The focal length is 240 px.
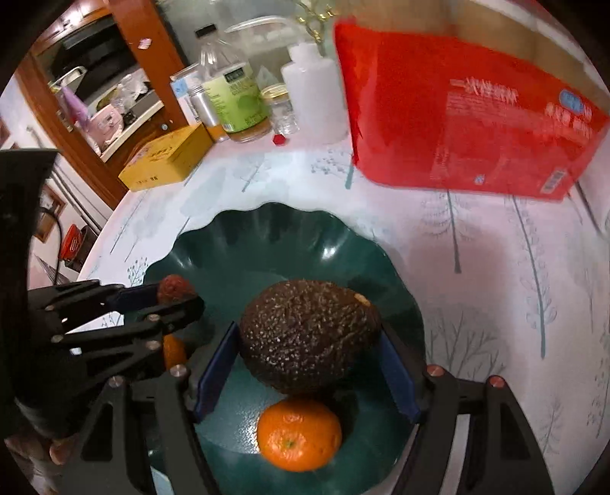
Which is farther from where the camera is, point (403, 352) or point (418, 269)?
point (418, 269)

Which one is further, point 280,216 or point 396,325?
point 280,216

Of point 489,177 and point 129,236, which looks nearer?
point 489,177

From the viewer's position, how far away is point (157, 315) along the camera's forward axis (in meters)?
0.115

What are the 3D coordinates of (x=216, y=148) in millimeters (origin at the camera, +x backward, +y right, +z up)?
(-331, -147, 187)

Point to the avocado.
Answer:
(310,335)

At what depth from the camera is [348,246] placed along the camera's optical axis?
0.155 metres

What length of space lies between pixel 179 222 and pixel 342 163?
0.203 m

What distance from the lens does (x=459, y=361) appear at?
11.9 centimetres

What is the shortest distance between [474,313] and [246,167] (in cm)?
28.8

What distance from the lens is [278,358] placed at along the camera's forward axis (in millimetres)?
93

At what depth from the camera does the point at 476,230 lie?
160 millimetres

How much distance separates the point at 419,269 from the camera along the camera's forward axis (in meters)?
0.158

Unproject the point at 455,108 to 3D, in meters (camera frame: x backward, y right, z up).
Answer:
(-0.104, 0.098, 0.101)

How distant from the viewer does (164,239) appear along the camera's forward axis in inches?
9.63

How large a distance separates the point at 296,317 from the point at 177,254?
151mm

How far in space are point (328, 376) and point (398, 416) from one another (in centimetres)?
5.3

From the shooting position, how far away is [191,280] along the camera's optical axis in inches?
7.47
